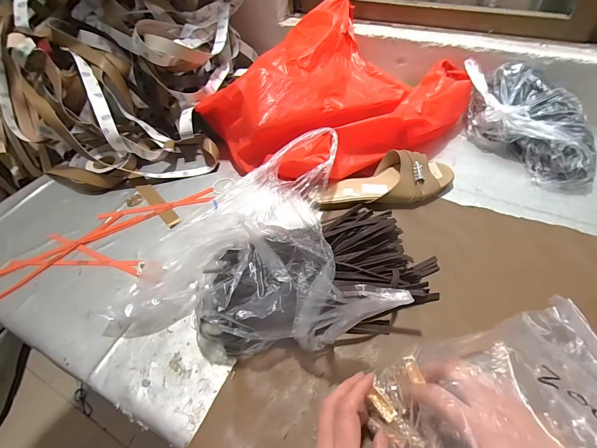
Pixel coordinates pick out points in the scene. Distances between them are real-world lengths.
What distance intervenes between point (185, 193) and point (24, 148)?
44.7cm

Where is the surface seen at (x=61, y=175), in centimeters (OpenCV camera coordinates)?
(-41.7, -8.5, 57.6)

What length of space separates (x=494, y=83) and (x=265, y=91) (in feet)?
1.44

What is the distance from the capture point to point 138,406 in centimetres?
34.2

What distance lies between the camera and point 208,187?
0.57 m

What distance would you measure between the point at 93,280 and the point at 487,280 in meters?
0.53

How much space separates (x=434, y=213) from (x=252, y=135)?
320 mm

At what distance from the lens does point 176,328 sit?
398 mm

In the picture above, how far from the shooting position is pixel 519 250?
0.45m

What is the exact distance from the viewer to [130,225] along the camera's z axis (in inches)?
20.40

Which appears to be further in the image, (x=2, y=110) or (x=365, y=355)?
(x=2, y=110)

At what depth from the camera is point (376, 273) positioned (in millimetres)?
399

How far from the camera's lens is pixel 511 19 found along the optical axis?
25.51 inches

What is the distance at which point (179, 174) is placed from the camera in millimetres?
596

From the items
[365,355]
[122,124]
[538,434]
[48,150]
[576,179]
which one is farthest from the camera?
[48,150]

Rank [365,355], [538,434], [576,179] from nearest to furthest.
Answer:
[538,434]
[365,355]
[576,179]

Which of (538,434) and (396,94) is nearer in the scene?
(538,434)

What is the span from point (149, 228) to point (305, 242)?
0.874ft

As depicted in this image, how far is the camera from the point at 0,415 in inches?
37.97

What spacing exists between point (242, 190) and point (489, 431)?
0.37 metres

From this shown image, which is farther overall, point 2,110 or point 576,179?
point 2,110

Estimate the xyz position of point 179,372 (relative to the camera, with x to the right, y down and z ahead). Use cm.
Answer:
(-13.3, 16.6, 36.4)

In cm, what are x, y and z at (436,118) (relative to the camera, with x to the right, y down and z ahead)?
(24.2, -18.5, 57.2)
